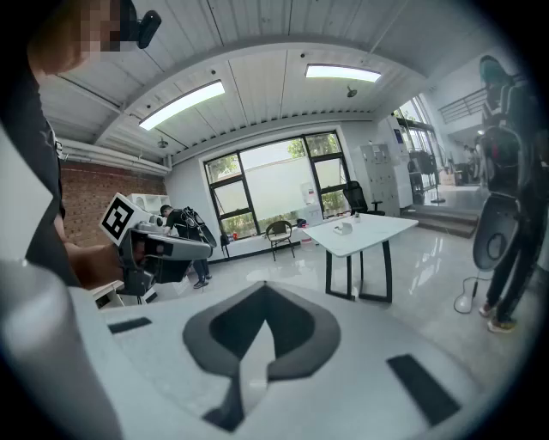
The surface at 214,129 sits 2264 mm from the camera.
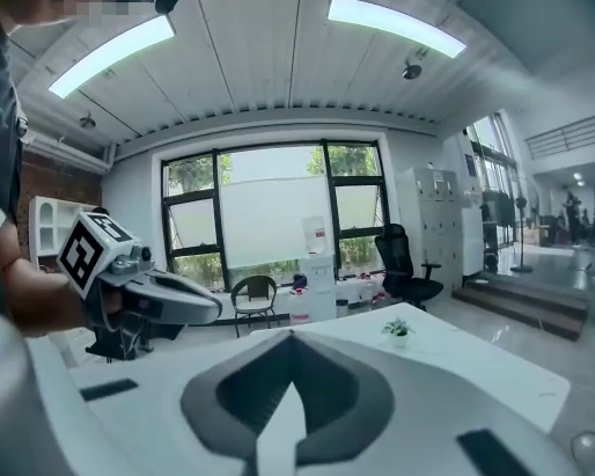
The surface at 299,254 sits 2590 mm from the camera.
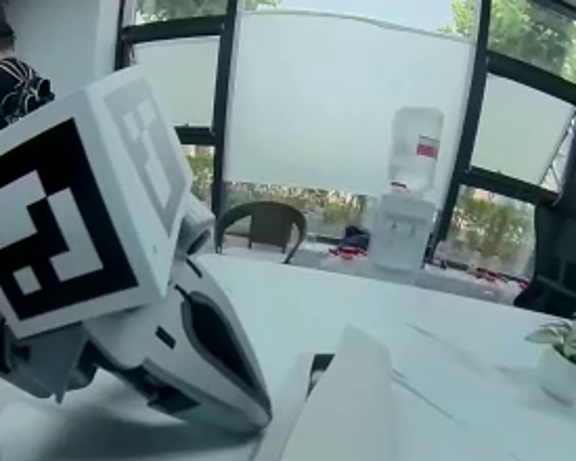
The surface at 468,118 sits 2067 mm from the camera.
